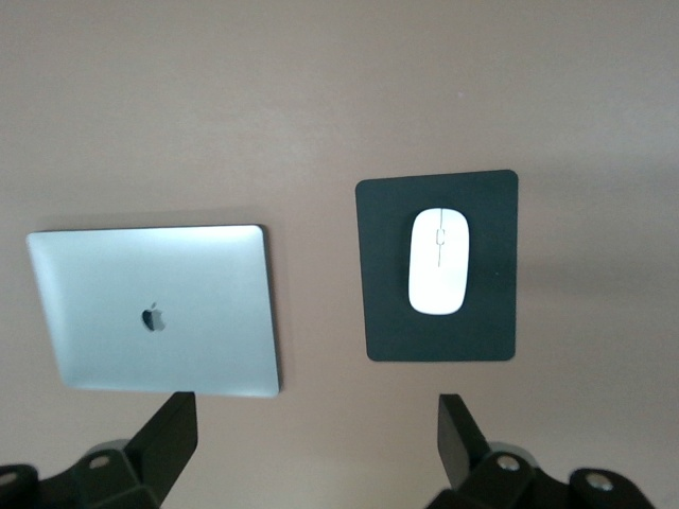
[request] Do we move right or left to line up with the white mouse?
[reply] right
[request] how far do the fingers have to go forward to get to the white mouse
No need to be exact. Don't use digits.
[reply] twenty-five centimetres
[request] how much to nudge the hand left or right for the laptop
No need to be exact. Don't use digits.
[reply] twenty-two centimetres left
[request] remaining fingertip advance to the laptop? No need to be exact. Don't use digits.
[reply] thirty-three centimetres
[request] how far up or down should you move the gripper, in its own frame, to line up on the white mouse? No need to be exact. Don't use digits.
[reply] six centimetres up
